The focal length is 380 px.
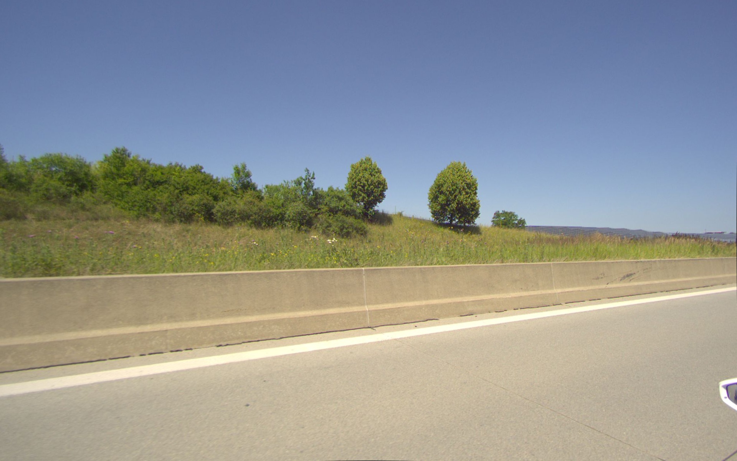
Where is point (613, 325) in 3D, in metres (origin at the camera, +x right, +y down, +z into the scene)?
(4.06, 1.48, 6.32)

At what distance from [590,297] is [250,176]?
32.6m

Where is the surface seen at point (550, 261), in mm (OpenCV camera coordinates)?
(4206, 627, 8856)

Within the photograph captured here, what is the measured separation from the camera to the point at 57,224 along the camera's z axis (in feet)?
84.4

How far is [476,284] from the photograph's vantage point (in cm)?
758

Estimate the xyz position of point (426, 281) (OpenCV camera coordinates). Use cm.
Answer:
(100, 84, 690)

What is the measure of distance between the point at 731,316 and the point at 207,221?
1238 inches

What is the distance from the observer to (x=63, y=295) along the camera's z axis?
4.27 meters

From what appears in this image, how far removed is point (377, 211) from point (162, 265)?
35588 mm

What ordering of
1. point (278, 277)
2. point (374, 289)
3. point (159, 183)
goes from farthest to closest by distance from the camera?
point (159, 183) → point (374, 289) → point (278, 277)

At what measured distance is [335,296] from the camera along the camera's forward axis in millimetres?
5945

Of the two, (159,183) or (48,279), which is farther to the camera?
(159,183)

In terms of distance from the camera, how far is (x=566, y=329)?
19.6 feet

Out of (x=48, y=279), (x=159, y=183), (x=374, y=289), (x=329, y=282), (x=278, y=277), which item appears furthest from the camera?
(x=159, y=183)

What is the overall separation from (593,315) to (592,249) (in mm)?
3855

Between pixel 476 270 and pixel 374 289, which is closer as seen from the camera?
pixel 374 289

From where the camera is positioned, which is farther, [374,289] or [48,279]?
[374,289]

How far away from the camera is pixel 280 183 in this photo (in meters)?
35.7

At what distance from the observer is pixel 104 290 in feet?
14.7

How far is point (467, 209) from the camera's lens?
145 ft

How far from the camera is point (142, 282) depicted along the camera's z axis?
15.4 ft

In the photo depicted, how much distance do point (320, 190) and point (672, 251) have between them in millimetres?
29096

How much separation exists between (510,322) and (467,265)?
1430mm
